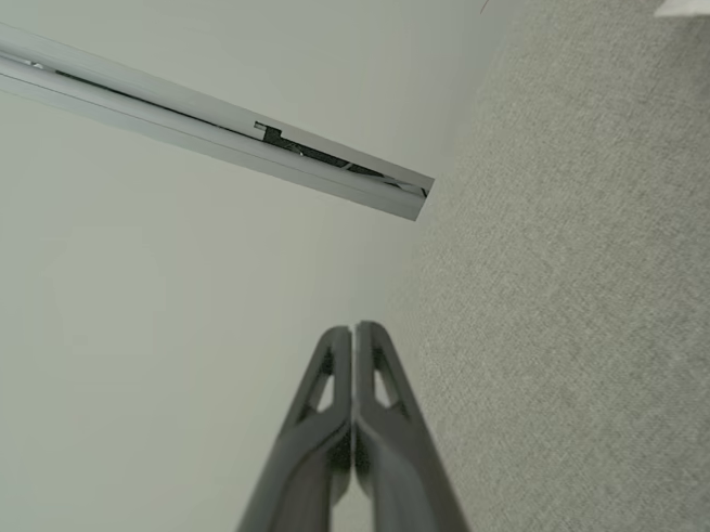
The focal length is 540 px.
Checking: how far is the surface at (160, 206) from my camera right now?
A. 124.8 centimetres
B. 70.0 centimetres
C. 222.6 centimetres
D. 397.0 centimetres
B
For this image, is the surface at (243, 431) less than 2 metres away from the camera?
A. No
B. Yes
B
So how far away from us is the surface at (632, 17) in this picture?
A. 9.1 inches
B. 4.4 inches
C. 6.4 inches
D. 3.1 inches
A
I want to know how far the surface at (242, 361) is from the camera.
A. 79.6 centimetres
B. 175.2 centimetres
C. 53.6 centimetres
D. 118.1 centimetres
A
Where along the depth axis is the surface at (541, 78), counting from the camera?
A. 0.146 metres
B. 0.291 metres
B
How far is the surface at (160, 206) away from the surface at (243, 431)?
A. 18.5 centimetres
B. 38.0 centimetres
B
